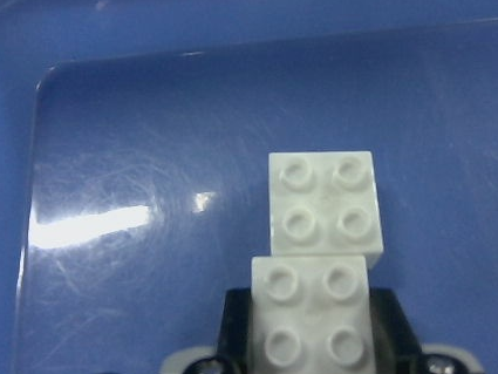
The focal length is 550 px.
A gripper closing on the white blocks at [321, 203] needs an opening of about 3.2 centimeters.
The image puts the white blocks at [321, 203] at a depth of 15.9 centimeters.
